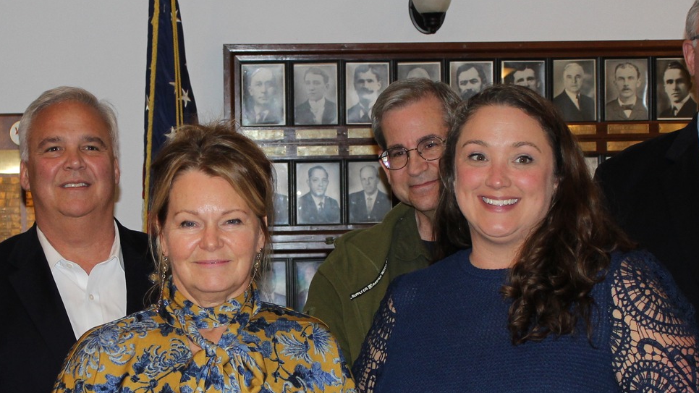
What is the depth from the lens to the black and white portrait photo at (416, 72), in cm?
368.6
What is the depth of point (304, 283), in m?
3.719
